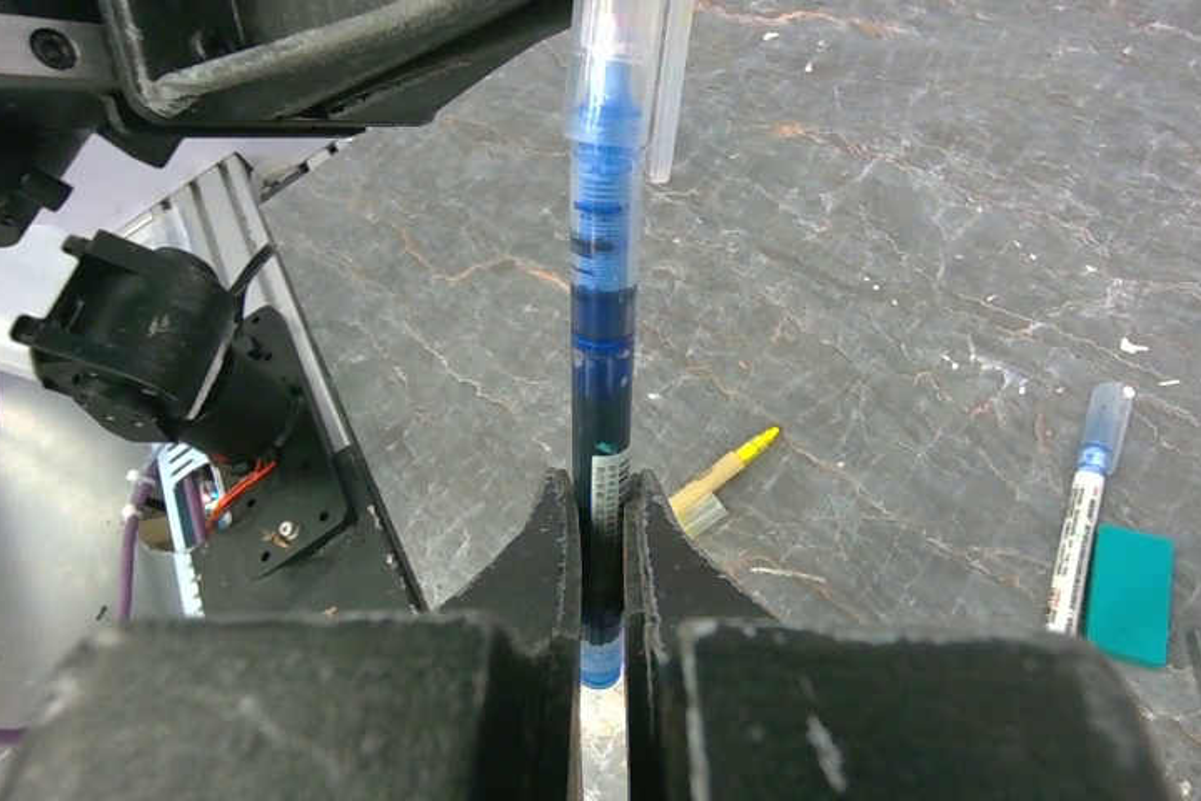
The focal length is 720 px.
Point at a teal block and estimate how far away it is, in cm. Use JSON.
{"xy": [1131, 559], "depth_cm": 27.8}
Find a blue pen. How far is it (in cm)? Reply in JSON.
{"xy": [1111, 399], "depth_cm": 31.2}
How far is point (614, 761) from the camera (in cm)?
6.0
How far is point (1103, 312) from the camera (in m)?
0.339
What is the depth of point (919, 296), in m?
0.371
